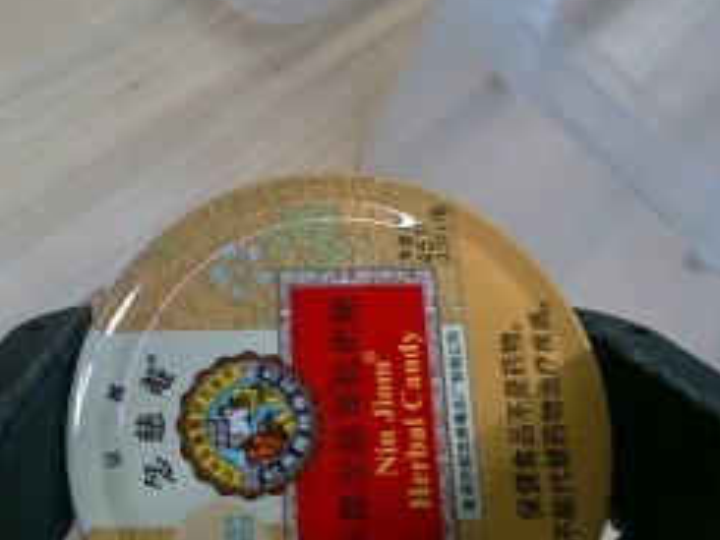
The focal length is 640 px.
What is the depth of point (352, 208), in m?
0.085
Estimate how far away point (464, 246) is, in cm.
8.4
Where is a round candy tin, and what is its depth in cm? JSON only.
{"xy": [340, 438], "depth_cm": 7.9}
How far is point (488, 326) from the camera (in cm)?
8.2
